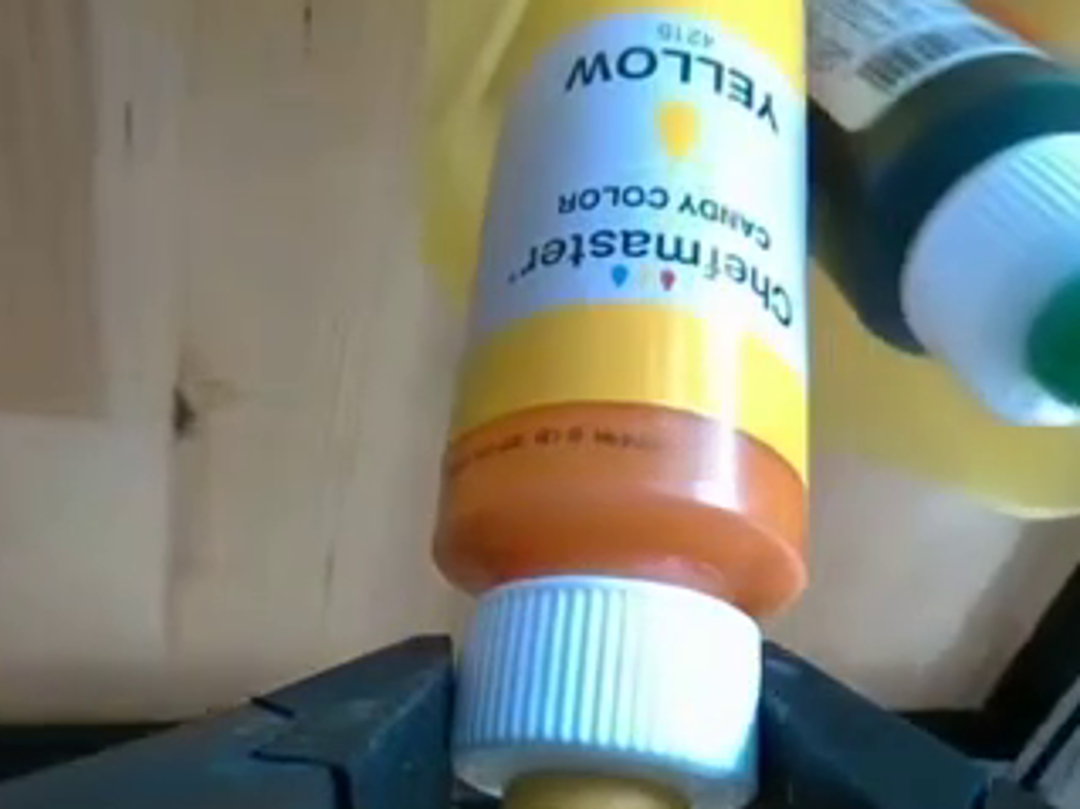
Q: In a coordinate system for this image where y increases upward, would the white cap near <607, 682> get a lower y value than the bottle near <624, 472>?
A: yes
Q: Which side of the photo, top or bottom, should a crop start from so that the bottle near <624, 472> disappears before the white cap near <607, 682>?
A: top
